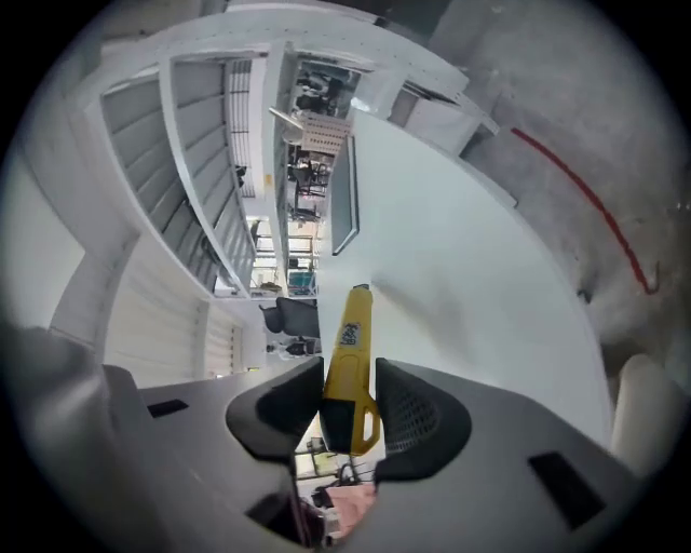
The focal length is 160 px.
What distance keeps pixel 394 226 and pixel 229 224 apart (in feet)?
5.05

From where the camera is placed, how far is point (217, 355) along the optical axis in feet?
10.81

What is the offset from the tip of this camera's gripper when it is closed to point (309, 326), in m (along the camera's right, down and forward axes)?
(-0.340, 0.359, 1.274)

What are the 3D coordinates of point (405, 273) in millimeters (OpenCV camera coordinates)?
(51, -5, 142)

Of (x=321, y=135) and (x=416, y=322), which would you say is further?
(x=321, y=135)

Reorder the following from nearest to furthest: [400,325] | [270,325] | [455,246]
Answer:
[455,246]
[400,325]
[270,325]

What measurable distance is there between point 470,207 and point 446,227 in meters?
0.02

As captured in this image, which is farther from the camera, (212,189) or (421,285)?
(212,189)

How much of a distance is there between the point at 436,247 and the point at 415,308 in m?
0.05

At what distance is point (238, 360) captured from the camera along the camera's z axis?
13.717ft

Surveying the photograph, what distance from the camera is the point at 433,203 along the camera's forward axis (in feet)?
0.34

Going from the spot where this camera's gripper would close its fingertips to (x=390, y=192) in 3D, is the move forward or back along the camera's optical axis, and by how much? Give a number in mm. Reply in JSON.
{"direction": "forward", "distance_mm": 51}

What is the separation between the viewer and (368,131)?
198mm

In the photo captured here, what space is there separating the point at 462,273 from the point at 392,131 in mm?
171

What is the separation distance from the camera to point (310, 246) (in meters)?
7.41

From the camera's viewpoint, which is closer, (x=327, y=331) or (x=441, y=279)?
(x=441, y=279)

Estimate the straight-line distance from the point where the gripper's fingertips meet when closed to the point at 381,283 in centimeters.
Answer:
10.3

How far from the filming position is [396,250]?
154 mm

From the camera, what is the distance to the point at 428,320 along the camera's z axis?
115 mm

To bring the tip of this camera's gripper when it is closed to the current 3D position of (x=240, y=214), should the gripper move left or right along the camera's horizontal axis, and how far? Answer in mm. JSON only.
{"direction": "left", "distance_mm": 1092}

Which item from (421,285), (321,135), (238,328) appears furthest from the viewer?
(238,328)

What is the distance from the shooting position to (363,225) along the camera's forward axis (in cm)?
22.9

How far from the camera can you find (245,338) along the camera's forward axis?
4.55 metres

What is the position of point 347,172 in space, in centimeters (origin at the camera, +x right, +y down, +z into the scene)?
(-0.3, -18.9, 25.7)

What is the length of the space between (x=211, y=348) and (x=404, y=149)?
187.81 inches

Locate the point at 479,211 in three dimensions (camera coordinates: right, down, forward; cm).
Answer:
(7.1, -3.7, 7.1)

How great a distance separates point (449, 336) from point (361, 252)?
0.17 meters
